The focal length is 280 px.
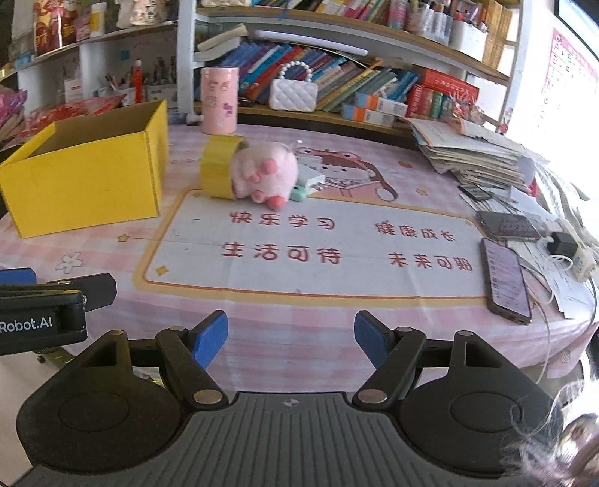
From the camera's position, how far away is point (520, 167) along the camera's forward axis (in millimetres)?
508

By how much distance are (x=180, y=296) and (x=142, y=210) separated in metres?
0.152

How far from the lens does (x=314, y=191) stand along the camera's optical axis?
436mm

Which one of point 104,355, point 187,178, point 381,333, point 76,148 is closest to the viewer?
point 104,355

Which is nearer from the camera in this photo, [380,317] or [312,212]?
[380,317]

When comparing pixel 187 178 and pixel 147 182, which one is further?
pixel 187 178

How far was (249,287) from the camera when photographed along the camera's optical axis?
27.7 cm

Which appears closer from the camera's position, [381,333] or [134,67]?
[381,333]

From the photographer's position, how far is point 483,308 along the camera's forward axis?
0.281 m

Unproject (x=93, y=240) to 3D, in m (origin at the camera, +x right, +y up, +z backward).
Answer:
(-0.254, 0.011, -0.297)

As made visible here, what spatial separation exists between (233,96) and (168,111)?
1.173 ft

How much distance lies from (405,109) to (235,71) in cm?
47.7

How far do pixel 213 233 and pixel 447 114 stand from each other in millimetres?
778

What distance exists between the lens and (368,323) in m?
0.112

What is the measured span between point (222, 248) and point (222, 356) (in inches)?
5.34

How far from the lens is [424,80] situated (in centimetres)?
68.0

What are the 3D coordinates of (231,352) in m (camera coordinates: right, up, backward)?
(-0.049, -0.087, -0.221)

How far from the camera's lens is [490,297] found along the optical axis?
11.27 inches

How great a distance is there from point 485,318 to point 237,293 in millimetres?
291

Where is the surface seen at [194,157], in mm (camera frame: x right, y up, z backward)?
(-186, 180, -504)

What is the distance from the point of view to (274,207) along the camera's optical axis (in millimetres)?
379

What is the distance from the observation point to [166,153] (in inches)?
17.97

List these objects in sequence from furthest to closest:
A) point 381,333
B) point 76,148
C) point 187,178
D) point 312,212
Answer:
point 187,178, point 312,212, point 76,148, point 381,333
